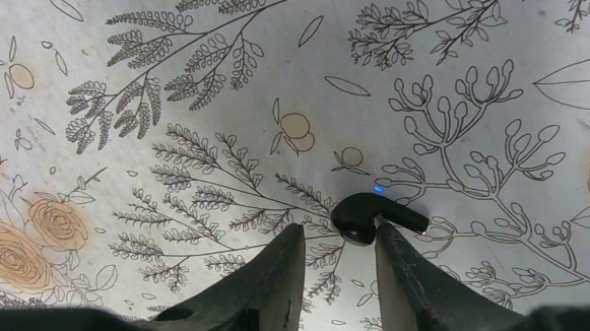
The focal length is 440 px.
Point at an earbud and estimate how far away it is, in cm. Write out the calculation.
Position in the image: (364, 205)
Endpoints: (334, 225), (408, 208)
Apparent size = sqrt((408 - 334)^2 + (225 - 208)^2) = 76 px
Physical size ≈ 2.6 cm
Distance = focal length * physical size / apparent size = 440 * 2.6 / 76 = 15.1 cm
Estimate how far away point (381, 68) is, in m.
0.125
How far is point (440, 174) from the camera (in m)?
0.137
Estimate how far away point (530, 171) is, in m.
0.130
